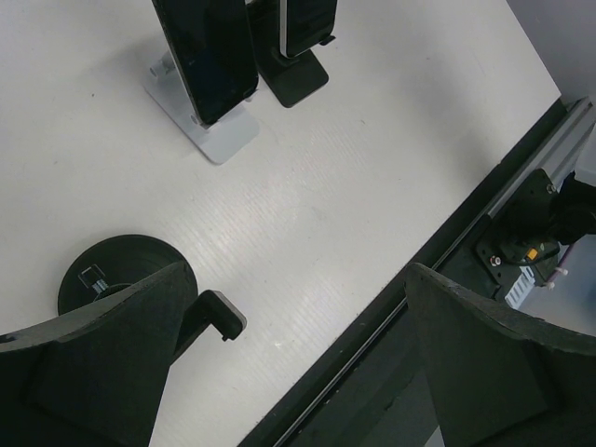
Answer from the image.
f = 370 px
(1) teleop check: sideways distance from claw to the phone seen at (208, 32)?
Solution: Compared with the fingertips, the phone seen at (208, 32) sits off to the side by 67 mm left.
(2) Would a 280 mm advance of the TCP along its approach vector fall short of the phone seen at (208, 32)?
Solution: no
